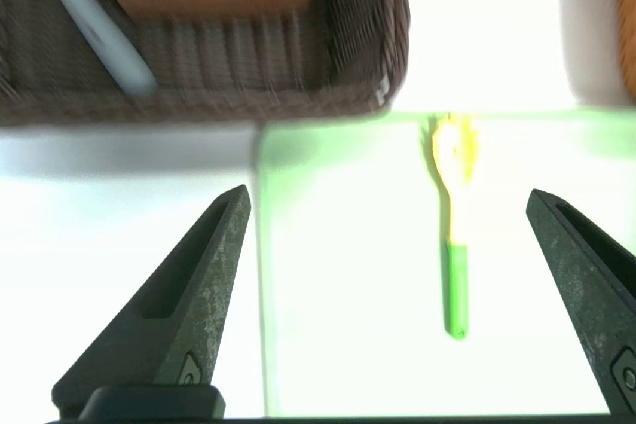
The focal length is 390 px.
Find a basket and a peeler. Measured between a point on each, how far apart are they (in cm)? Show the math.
Basket: pixel (217, 101), depth ≈ 20.1 cm
Peeler: pixel (109, 46), depth ≈ 25.5 cm
Gap across the image ≈ 10.7 cm
Depth gap = 25.5 - 20.1 = 5.4 cm
Straight-line distance = sqrt(gap across the image^2 + depth gap^2) = sqrt(10.7^2 + 5.4^2) = 12.0 cm
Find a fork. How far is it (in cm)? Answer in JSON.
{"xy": [456, 280], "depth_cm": 29.8}
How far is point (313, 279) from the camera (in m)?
0.295
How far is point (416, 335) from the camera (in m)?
0.304
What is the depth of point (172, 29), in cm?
28.6
